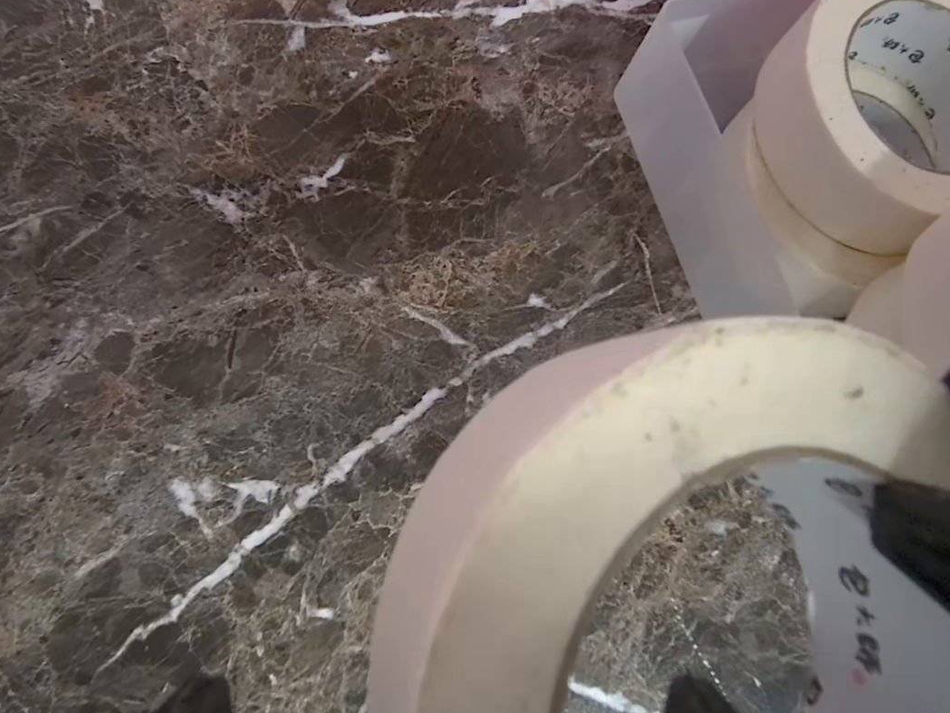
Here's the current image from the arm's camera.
Input: To get the roll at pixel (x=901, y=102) out of the picture by the longest sideways route, do I slide it left or right?
Output: Left.
Input: If the gripper is at the image centre, which way, left or right, must it move in the image to reach the roll?
Output: Right.
Input: Which side of centre would the art tape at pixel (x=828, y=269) appear on in a copy of this photo wrongly mirrored left-to-right once, right or left?
Output: Left.
Input: Trimming the picture strip by strip from its top, does the roll survive longer than the art tape?
Output: No.
